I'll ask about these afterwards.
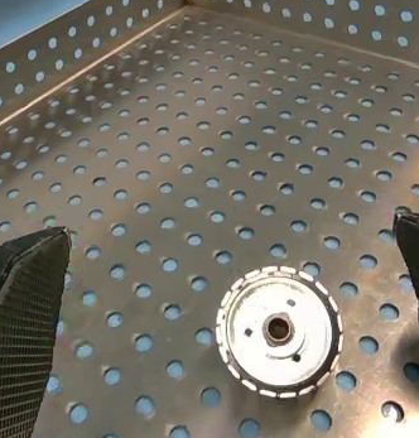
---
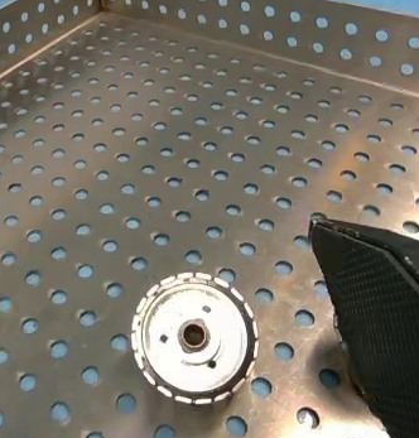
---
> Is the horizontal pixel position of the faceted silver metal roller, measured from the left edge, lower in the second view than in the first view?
Yes
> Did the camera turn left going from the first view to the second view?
No
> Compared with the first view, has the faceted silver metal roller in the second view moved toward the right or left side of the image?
Left
